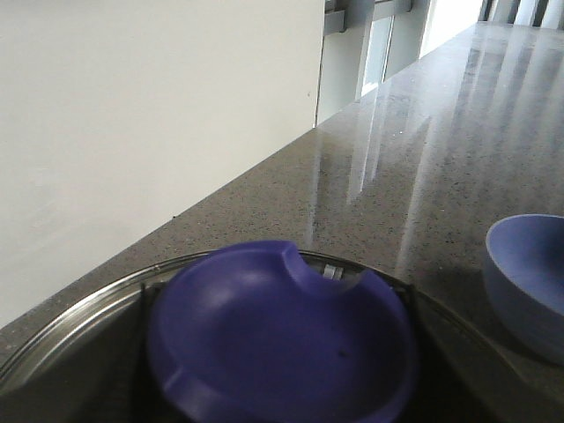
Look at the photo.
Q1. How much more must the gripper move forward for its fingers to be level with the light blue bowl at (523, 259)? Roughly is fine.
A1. The axial distance from the jaws to the light blue bowl at (523, 259) is 24 cm.

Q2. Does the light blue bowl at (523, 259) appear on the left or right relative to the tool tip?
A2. The lateral correction needed for the light blue bowl at (523, 259) is to the right.

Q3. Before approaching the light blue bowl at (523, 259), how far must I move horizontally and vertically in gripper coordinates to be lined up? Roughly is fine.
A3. The in-plane displacement from the gripper axis to the light blue bowl at (523, 259) amounts to 22 cm to the right and 12 cm down.

